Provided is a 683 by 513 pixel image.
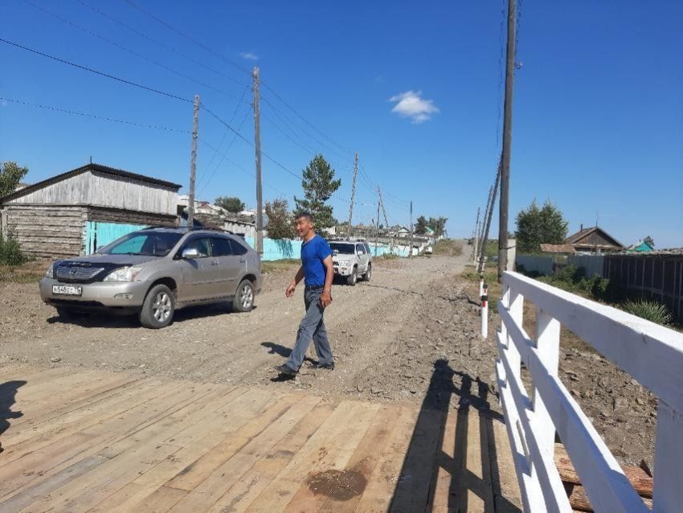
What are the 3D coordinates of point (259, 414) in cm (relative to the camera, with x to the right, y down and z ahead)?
(-72, 137, 450)

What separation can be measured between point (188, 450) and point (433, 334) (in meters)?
6.12

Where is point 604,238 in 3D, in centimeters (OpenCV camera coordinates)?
(3530, -243, 6944)

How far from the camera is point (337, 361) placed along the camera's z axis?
6641mm

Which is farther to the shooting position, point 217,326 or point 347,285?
point 347,285

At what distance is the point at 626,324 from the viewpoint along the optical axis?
1.28m

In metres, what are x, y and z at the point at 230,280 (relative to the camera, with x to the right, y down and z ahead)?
(-2.19, 0.47, 10.19)

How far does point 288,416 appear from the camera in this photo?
14.7ft

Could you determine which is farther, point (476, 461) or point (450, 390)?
point (450, 390)

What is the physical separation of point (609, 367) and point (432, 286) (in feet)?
46.6

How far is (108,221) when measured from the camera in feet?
80.0

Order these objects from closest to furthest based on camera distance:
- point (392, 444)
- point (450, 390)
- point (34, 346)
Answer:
1. point (392, 444)
2. point (450, 390)
3. point (34, 346)

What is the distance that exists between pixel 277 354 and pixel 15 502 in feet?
13.4

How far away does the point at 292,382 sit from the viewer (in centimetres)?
554

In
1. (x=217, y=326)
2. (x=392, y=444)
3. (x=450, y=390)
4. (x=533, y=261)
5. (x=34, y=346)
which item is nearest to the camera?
(x=392, y=444)

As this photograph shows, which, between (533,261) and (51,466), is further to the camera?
(533,261)

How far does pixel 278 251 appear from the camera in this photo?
35281 mm

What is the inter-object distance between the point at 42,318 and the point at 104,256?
1.61 m

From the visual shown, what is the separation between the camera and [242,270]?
10.5 m

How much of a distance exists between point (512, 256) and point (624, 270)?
24.9 feet

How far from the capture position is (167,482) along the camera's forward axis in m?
3.23

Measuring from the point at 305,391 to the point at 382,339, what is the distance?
3.34 meters

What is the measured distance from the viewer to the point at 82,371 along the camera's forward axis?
225 inches
